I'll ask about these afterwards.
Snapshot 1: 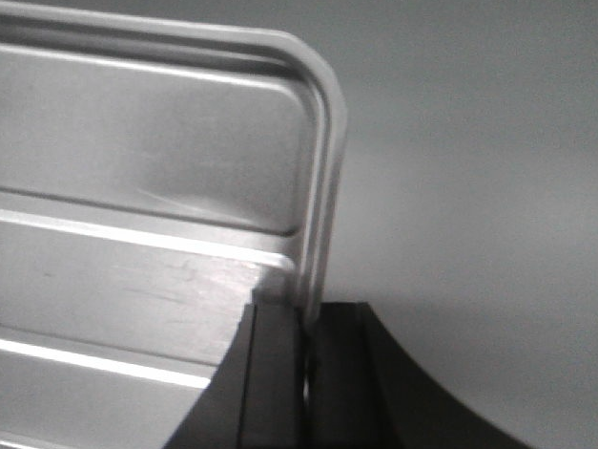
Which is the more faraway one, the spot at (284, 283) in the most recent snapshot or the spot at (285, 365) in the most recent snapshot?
The spot at (284, 283) in the most recent snapshot
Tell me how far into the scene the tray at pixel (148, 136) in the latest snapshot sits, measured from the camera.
Roughly 11.9 cm
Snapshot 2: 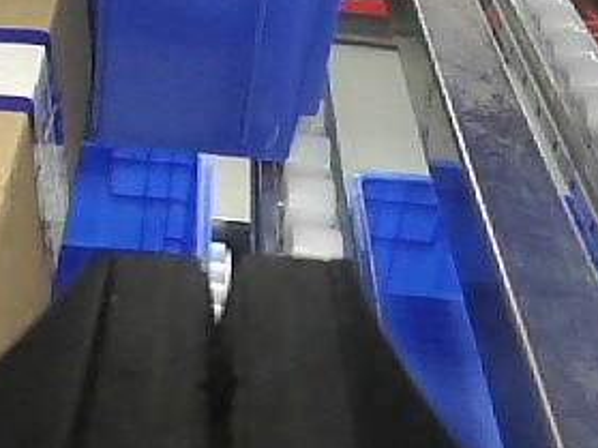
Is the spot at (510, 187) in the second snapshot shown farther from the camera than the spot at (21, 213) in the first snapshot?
Yes
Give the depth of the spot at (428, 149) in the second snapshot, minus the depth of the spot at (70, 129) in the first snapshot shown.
39.2 cm
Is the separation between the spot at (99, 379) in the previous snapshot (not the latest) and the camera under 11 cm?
No
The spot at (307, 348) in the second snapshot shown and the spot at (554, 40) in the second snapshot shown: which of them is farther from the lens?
The spot at (554, 40) in the second snapshot shown
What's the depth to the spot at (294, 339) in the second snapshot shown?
Roughly 10.1 cm
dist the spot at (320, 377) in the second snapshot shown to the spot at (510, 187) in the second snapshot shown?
Roughly 37.2 cm
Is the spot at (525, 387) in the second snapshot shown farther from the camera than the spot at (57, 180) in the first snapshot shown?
Yes
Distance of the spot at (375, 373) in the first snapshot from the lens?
Roughly 8.4 cm
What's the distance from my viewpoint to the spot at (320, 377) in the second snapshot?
Roughly 9.6 cm
